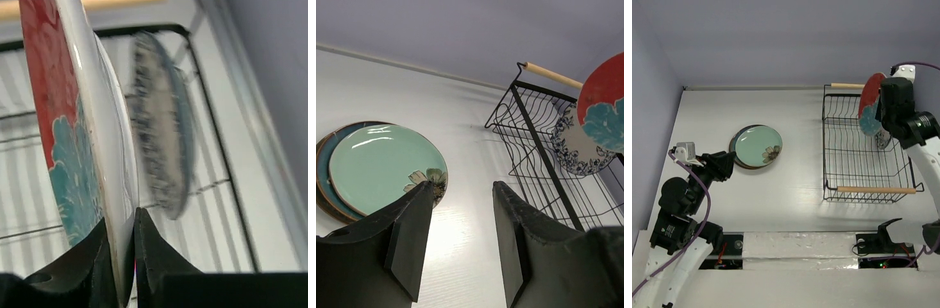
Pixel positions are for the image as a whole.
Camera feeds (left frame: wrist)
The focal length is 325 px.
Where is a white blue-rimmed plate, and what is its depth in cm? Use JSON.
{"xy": [162, 139], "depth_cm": 39.1}
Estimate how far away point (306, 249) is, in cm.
50.2
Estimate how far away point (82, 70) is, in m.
0.10
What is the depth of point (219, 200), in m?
0.49
